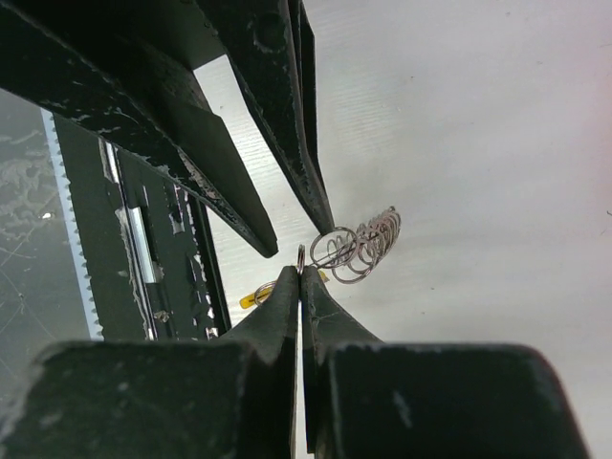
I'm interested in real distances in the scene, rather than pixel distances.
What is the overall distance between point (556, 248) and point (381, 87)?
0.180 metres

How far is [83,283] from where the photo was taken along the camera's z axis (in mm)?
347

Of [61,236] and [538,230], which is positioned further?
[61,236]

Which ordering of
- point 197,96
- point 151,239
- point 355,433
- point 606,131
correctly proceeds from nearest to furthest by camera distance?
1. point 355,433
2. point 197,96
3. point 606,131
4. point 151,239

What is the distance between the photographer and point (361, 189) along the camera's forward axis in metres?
0.300

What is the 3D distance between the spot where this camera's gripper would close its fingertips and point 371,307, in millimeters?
169

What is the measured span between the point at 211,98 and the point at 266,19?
0.261 m

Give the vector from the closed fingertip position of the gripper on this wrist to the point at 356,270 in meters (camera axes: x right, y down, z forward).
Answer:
(0.043, 0.015, 0.154)

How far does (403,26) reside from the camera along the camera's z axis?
28.9 cm

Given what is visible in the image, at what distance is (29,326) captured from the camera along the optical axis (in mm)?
360

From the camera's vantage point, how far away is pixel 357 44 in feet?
0.972

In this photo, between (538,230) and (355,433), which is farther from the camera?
(538,230)

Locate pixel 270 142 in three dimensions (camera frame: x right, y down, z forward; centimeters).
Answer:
(-1.0, -2.6, 10.8)

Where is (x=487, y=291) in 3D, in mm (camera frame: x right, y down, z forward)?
(139, 46, 285)

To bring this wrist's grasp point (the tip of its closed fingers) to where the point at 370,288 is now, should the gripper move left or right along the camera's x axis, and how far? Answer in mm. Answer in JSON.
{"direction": "right", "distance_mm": 54}

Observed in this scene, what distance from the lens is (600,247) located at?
0.270 meters

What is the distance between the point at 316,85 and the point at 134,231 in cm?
20.5

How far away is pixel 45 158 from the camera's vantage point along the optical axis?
0.349 meters

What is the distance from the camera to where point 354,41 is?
0.972ft

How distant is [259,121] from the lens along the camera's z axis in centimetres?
10.2

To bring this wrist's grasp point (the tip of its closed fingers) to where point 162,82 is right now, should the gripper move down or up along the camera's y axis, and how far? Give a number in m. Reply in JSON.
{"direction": "up", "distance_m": 0.059}

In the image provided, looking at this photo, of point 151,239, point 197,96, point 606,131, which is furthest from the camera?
point 151,239

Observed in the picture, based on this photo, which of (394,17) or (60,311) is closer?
(394,17)

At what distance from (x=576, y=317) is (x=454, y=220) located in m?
0.113

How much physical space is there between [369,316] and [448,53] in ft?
0.702

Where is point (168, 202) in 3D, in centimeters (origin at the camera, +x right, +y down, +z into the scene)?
(-12.1, -2.5, 33.0)

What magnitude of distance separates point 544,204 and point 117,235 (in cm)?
35.6
